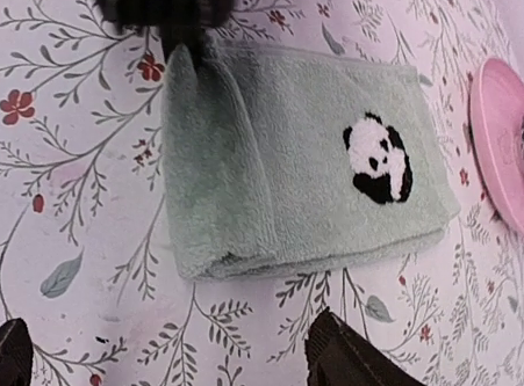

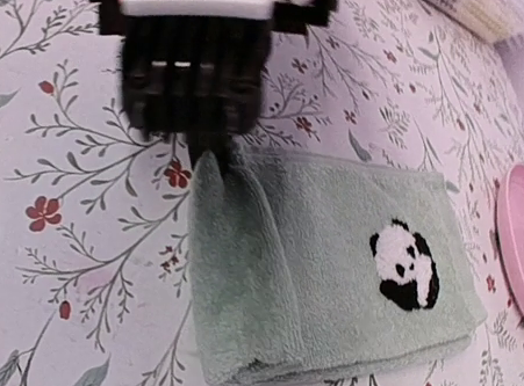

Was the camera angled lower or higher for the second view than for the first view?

Higher

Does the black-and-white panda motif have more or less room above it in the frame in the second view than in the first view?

More

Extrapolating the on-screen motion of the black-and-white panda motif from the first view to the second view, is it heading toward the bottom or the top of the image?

The bottom

